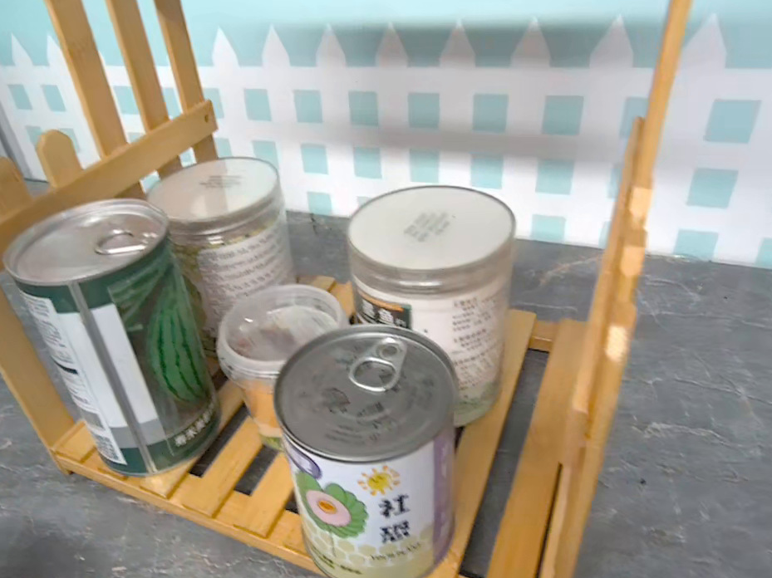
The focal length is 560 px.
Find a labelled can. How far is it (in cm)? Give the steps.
Pixel: (366, 458)
Edge pixels: (287, 459), (453, 459)
Apparent span = 453 − 287 = 166 px
True span ≈ 6.5 cm
Depth = focal length × true span ÷ apparent span = 560 × 6.5 ÷ 166 = 21.9 cm
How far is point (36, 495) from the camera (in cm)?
34.2
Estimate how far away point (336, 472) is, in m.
0.207
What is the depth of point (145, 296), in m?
0.261
